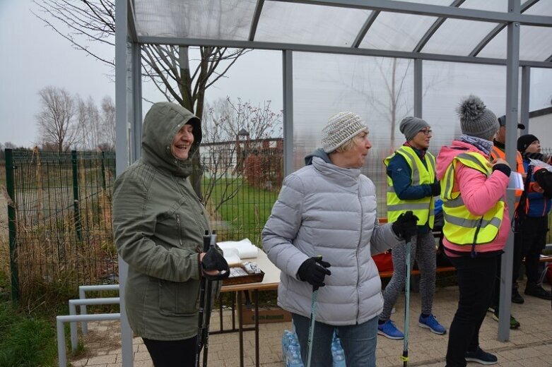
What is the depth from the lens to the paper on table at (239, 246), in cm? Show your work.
Edges: (222, 250), (258, 248)
Real size across the view ~ 29.2 cm
Apparent size = sqrt((258 - 222)**2 + (250 - 248)**2) = 36 px
Focal length ~ 440 px
Depth = focal length * real size / apparent size = 440 * 29.2 / 36 = 356.9 cm
